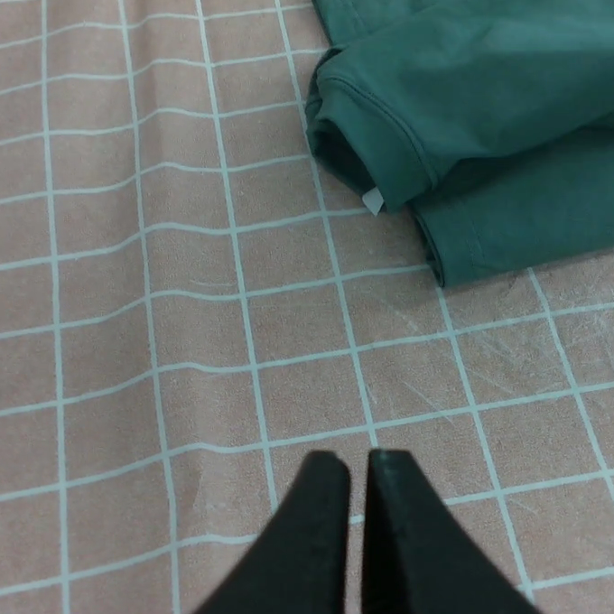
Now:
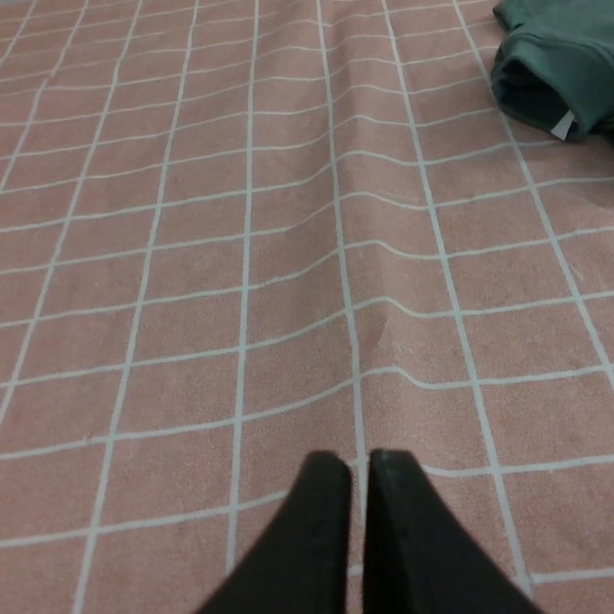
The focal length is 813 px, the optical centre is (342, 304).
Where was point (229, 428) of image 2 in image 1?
[58, 588]
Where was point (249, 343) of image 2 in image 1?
[69, 479]
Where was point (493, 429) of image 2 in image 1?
hidden
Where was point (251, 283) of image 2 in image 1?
[66, 397]
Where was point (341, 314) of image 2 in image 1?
[158, 459]
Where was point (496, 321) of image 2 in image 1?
[299, 457]
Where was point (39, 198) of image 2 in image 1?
out of view
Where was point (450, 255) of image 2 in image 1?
[259, 364]
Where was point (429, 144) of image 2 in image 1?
[241, 199]
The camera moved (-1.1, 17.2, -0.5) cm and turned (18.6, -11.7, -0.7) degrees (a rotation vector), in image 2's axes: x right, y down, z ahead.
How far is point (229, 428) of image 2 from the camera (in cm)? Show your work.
Same point in image 1: (58, 588)
Lens distortion: small
Without the rotation = (58, 588) rotated by (-18.6, 11.7, 0.7) degrees = (195, 905)
Parallax in y = 905 − 428 = 477 px
Pixels from centre = 905 − 304 = 601 px
Depth = (focal length × move down − pixels from centre × move ahead) ÷ parallax = (813 × 17.2 − 601 × (-0.5)) ÷ 477 = (13983.6 − (-300.5)) ÷ 477 = 14284.1 ÷ 477 = 29.9 cm
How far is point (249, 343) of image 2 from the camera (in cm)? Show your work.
Same point in image 1: (69, 479)
Lens distortion: small
Without the rotation = (69, 479) rotated by (-18.6, 11.7, 0.7) degrees = (218, 768)
Parallax in y = 768 − 343 = 425 px
Pixels from centre = 768 − 304 = 464 px
Depth = (focal length × move down − pixels from centre × move ahead) ÷ parallax = (813 × 17.2 − 464 × (-0.5)) ÷ 425 = (13983.6 − (-232)) ÷ 425 = 14215.6 ÷ 425 = 33.4 cm
